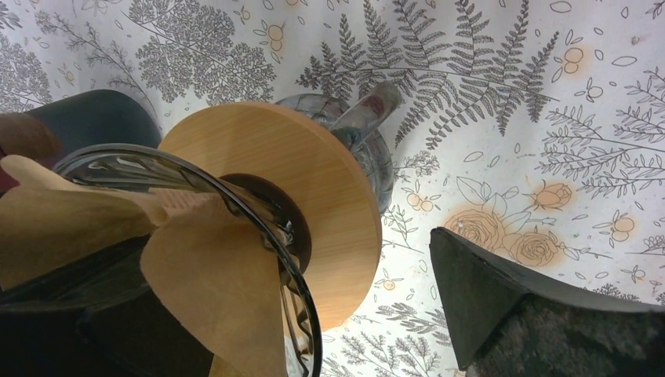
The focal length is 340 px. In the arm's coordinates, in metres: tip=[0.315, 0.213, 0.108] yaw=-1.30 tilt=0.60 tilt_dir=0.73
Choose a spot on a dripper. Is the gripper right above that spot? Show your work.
Dripper: pixel (313, 181)
Where the gripper would land: (333, 234)
Offset right in the image ≈ -0.008 m
Offset up in the image ≈ 0.025 m
Image right, in the arm's axes = (cos(yaw), sin(yaw)) = (cos(-1.30), sin(-1.30)) = (0.267, -0.964)
Image up, in the arm's axes = (-sin(yaw), cos(yaw)) = (0.964, 0.267)
Move = offset right × image right + offset up × image up = -0.008 × (0.267, -0.964) + 0.025 × (0.964, 0.267) = (0.022, 0.014) m
New position = tip + move = (0.315, 0.213) + (0.022, 0.014) = (0.337, 0.227) m
Distance to move = √(0.022² + 0.014²) = 0.026 m
Lined up (within 0.02 m)? 0.026 ≥ 0.02, so no
